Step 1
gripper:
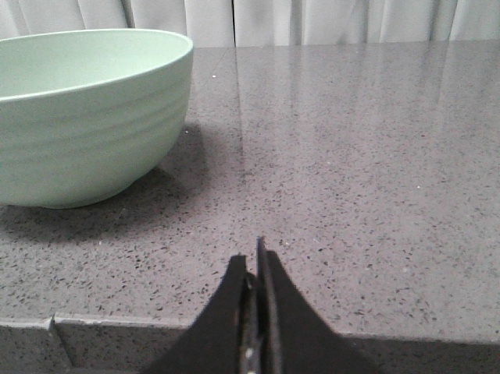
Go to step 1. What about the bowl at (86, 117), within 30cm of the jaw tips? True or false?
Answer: true
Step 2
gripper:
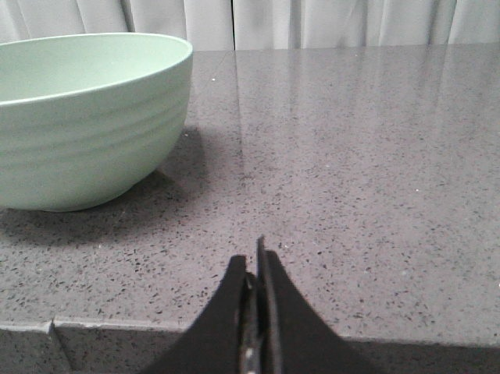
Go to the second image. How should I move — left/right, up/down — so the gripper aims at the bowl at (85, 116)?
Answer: left by 8.7cm, up by 3.1cm
